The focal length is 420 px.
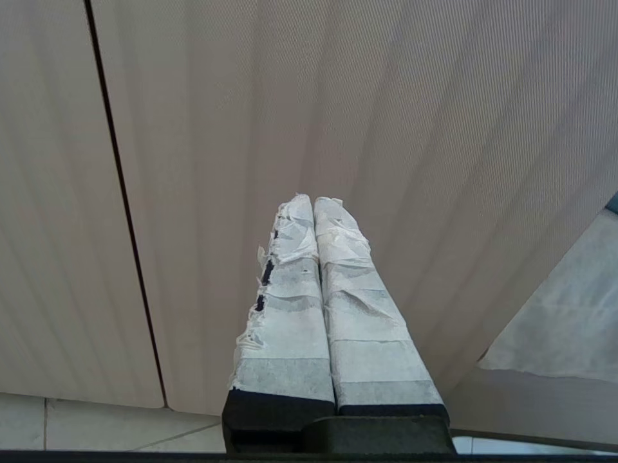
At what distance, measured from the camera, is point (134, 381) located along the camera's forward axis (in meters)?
0.59

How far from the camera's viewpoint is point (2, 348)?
0.53m

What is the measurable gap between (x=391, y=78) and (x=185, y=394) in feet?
1.75

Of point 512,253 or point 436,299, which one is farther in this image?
point 436,299

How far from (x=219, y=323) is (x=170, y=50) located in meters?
0.31

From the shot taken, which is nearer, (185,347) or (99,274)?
(99,274)

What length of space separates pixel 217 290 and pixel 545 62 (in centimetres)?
34.8

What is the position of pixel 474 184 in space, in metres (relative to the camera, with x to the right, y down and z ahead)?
(0.137, -0.039, 0.359)

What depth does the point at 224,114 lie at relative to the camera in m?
0.31

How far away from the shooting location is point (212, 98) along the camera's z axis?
0.30 m

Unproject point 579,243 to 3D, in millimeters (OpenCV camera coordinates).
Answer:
(284, 13, 462)

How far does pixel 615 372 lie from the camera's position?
566 millimetres

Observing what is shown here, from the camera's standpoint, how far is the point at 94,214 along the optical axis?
37.2cm

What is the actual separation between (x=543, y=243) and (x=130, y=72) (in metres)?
0.38

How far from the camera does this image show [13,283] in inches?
17.28

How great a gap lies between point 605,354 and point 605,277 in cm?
13.7

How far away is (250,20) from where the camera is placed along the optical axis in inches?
10.53

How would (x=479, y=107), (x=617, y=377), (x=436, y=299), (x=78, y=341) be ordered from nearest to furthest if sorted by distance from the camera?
(x=479, y=107) < (x=436, y=299) < (x=78, y=341) < (x=617, y=377)

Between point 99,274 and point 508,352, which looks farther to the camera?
point 508,352

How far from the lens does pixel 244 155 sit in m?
0.34

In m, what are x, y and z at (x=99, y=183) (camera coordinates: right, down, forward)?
(-0.181, -0.042, 0.349)

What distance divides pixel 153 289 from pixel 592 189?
0.42 m

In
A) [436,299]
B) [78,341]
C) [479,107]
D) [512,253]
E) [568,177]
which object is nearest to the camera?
[479,107]
